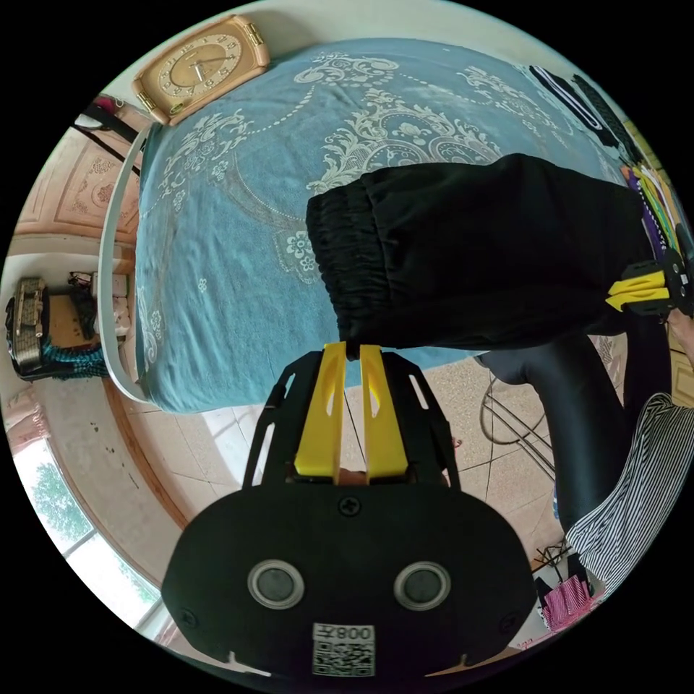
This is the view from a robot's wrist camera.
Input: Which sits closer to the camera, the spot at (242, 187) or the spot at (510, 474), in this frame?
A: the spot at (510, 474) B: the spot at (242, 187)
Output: B: the spot at (242, 187)
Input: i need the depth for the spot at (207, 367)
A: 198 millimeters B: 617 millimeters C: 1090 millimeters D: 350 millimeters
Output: D: 350 millimeters
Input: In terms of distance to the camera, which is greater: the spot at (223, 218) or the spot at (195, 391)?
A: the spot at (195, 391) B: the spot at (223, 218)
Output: A: the spot at (195, 391)
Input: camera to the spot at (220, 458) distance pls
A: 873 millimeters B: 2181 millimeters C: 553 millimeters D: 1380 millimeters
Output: D: 1380 millimeters
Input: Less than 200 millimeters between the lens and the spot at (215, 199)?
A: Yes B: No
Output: B: No
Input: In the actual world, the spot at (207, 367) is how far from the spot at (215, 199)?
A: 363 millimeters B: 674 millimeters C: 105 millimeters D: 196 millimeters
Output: A: 363 millimeters
